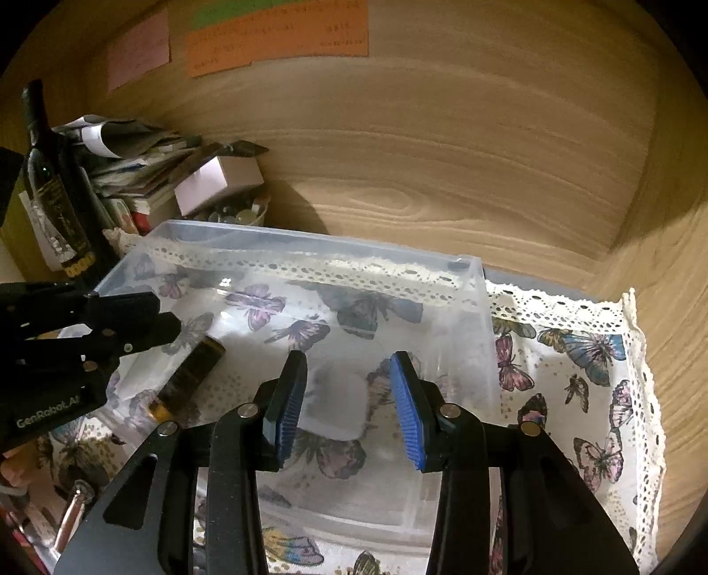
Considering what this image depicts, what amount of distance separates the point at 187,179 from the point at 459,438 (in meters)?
0.29

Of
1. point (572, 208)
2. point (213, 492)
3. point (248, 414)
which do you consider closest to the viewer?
point (213, 492)

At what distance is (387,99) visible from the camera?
200 mm

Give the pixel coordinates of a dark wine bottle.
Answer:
[57, 195]

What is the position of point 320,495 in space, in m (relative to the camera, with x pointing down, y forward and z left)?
(0.116, 0.125, 0.015)

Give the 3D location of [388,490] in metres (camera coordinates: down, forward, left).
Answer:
(0.114, 0.127, -0.024)

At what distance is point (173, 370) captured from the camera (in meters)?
0.18

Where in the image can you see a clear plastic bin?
(309,245)

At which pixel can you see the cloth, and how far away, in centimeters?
(575, 354), 18.5 centimeters

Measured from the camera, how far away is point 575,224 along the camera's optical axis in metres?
0.22

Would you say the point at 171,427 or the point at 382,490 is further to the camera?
the point at 382,490

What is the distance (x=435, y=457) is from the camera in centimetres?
6.2

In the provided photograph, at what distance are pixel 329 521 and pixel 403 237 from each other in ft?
0.90

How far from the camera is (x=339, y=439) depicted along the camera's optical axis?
0.15 metres

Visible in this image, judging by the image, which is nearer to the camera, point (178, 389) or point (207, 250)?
point (178, 389)

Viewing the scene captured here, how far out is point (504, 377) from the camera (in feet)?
0.58

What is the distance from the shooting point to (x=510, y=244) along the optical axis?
0.27 metres

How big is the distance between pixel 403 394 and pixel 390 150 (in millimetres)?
226

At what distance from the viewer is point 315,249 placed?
191 millimetres

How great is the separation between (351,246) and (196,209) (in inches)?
7.01

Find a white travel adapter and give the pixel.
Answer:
(338, 405)
